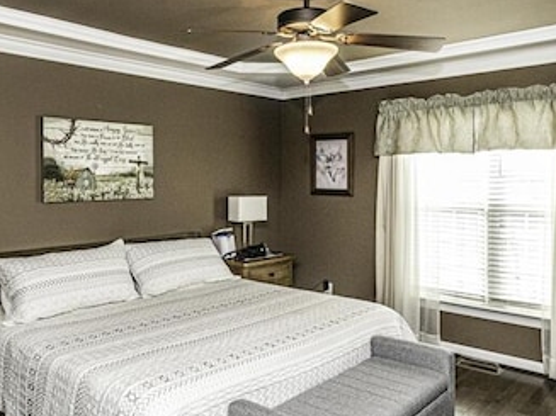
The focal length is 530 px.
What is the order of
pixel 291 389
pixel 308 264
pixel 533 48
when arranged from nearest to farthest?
pixel 291 389 < pixel 533 48 < pixel 308 264

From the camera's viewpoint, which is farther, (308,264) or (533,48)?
(308,264)

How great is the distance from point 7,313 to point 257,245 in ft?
8.87

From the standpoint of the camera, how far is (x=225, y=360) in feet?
8.34

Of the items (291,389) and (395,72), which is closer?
(291,389)

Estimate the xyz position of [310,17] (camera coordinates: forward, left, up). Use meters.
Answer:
(2.47, -0.15, 0.90)

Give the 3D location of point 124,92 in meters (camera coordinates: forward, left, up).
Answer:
(4.37, 1.27, 0.96)

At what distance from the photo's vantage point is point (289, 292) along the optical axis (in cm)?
393

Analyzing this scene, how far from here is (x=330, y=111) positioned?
17.8 ft

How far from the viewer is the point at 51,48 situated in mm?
3847

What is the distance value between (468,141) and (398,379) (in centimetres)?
239

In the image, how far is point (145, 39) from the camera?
13.1ft

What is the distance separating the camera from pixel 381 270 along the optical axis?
5.01 metres

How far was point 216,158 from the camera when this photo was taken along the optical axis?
5.15 meters

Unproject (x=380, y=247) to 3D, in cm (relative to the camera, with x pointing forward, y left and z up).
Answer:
(501, -96, -36)

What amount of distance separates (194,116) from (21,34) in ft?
5.58

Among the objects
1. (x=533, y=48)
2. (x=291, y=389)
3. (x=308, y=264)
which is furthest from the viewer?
(x=308, y=264)

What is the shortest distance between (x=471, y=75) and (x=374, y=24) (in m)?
1.32

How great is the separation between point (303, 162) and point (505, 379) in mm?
2762

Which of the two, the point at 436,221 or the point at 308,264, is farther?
the point at 308,264

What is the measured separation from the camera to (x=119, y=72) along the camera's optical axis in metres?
4.33

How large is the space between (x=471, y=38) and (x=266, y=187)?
2.54m

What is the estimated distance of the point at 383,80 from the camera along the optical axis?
4.97m
